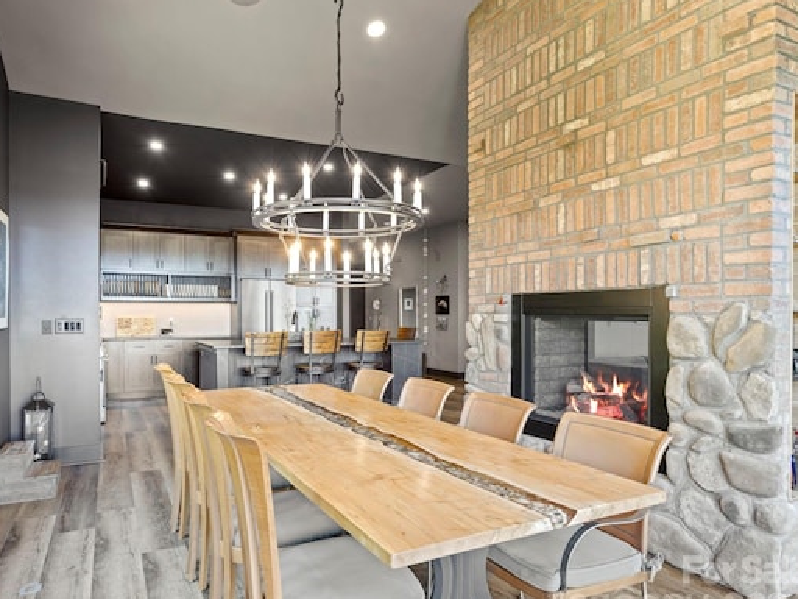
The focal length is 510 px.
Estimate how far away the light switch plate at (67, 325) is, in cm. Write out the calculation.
Edges: (53, 326), (84, 326)
Real size ≈ 25.1 cm
Size in the image = 84 − 53 = 31 px
Distance = focal length × real size / size in the image = 510 × 25.1 / 31 = 412.9 cm
